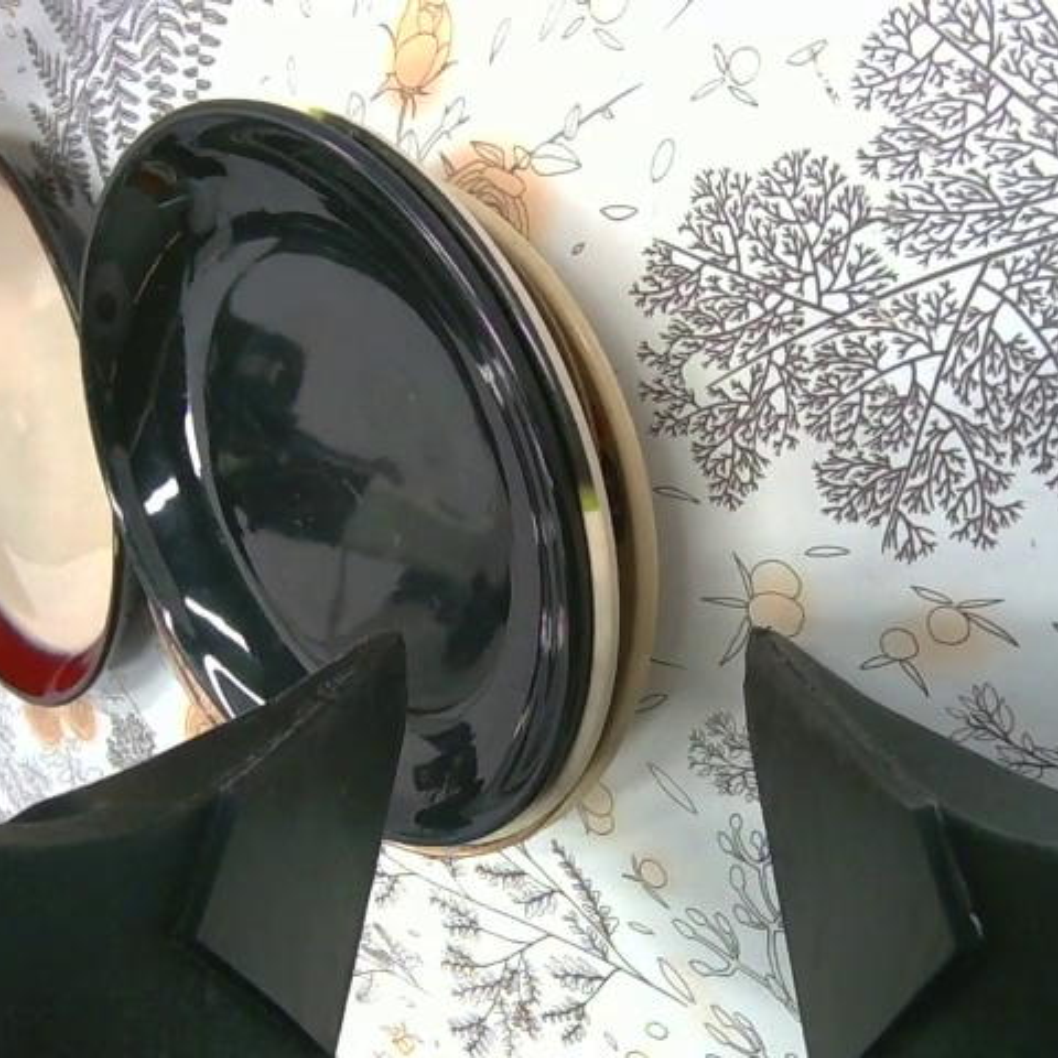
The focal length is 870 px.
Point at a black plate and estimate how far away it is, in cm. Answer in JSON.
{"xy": [340, 450], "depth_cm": 18.9}
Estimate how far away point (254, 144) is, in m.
0.142
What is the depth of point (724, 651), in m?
0.166
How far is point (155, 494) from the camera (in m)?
0.211
